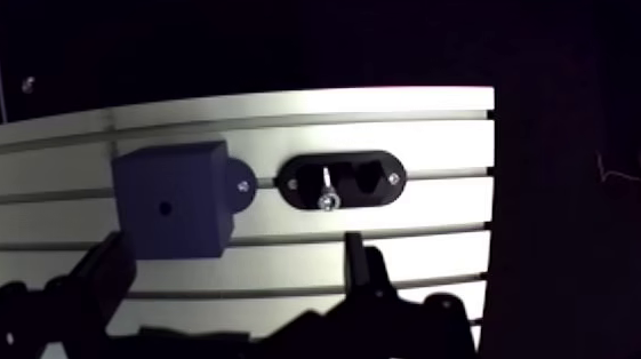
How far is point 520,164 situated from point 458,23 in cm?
50.8

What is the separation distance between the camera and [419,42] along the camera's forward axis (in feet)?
4.189

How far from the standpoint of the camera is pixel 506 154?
136.1cm

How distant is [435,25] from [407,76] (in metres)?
0.189

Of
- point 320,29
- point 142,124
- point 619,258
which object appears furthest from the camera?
point 619,258

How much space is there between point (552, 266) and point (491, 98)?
1.358 metres

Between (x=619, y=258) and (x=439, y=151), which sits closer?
(x=439, y=151)

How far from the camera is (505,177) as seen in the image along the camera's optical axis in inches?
54.06

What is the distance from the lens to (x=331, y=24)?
1254 millimetres

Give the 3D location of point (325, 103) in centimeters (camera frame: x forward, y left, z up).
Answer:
(34.9, -0.4, 6.1)

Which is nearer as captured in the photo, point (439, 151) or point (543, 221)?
point (439, 151)

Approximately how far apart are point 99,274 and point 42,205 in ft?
0.951

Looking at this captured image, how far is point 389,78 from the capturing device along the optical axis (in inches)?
50.90

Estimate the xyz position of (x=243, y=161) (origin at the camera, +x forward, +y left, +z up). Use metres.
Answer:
(0.356, 0.063, 0.015)

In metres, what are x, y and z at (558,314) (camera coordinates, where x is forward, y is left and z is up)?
(1.475, -0.934, -0.523)

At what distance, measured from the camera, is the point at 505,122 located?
4.407 ft

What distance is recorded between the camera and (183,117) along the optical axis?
13.62 inches

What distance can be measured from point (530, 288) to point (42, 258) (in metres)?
1.544

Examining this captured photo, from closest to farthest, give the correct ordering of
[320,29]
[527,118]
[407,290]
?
[407,290] < [320,29] < [527,118]

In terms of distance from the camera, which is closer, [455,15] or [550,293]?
[455,15]

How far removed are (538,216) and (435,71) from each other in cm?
62.7

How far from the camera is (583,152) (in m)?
1.375

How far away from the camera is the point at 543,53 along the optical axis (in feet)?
4.286
